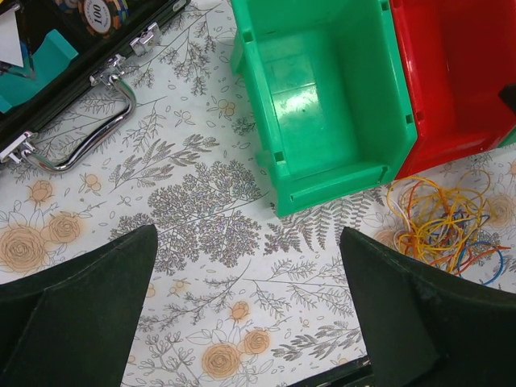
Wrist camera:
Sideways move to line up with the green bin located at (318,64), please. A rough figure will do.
To line the gripper up with the green bin located at (318,64), it needs to move 0.07 m right.

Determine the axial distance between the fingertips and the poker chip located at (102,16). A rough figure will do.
Counting only the direction the gripper points, the poker chip located at (102,16) is ahead of the jaw tips by 0.19 m.

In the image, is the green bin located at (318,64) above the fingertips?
Yes.

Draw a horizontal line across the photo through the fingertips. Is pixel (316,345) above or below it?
Pixel (316,345) appears below the fingertips in the photo.

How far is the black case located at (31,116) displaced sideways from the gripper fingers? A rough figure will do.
The lateral move that lines the hand up with the black case located at (31,116) is 0.17 m left.

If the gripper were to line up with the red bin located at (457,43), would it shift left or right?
With respect to the fingers, the red bin located at (457,43) is located on the right.

